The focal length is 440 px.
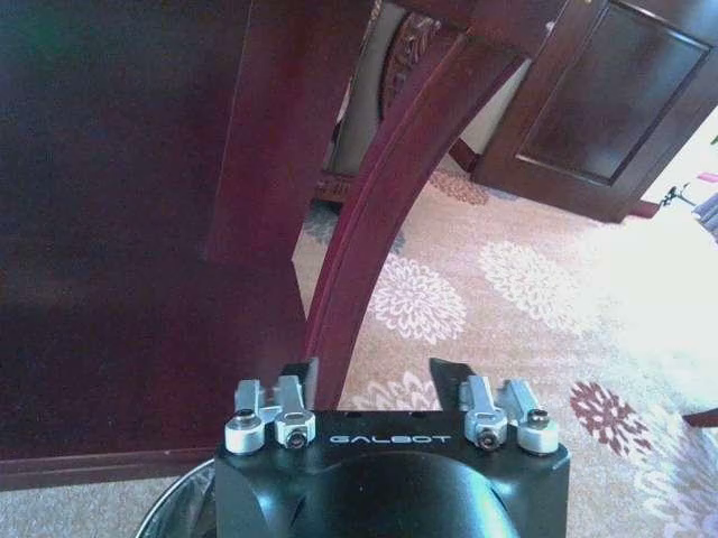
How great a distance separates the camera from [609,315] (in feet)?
4.699

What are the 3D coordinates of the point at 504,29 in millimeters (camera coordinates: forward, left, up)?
(329, -113, 184)

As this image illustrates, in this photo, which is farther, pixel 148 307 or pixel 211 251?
pixel 211 251

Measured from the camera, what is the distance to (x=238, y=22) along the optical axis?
63.6 cm

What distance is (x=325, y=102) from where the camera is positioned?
744 mm

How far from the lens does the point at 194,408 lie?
2.145ft

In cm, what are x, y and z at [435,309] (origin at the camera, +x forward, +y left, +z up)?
(113.7, -20.9, -10.0)

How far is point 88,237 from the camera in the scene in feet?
2.567

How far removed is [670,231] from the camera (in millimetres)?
2372

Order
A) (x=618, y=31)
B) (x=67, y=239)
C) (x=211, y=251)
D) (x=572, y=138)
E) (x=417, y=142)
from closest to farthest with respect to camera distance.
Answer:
(x=417, y=142) → (x=67, y=239) → (x=211, y=251) → (x=618, y=31) → (x=572, y=138)

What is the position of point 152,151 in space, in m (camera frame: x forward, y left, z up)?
(0.727, 0.340, 0.201)

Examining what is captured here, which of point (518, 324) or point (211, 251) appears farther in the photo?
point (518, 324)

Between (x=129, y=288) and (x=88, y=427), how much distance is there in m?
0.265

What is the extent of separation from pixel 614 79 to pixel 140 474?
201.6 cm

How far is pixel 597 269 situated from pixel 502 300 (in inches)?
25.76

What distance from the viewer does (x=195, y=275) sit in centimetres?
85.6

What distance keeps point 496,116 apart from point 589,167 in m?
0.500

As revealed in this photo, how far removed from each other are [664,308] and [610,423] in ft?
2.726

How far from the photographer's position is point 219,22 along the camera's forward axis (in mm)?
628

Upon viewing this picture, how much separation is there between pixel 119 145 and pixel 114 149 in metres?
0.011

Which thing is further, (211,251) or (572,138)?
(572,138)

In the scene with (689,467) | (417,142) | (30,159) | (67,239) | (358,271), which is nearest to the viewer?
(417,142)

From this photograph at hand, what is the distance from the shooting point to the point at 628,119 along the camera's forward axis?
1820 millimetres
